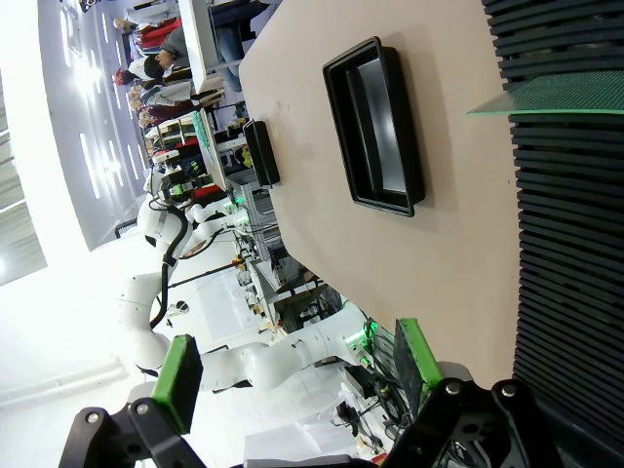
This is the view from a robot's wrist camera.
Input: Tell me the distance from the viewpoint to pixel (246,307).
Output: Depth: 107.7 inches.
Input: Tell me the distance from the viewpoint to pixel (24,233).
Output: Depth: 125.0 inches.
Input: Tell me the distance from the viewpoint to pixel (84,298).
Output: Depth: 138.8 inches.
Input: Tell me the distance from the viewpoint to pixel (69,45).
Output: Depth: 144.2 inches.
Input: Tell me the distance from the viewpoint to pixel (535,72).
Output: Depth: 6.9 inches.
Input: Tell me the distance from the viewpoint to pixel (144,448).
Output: Depth: 3.3 inches.
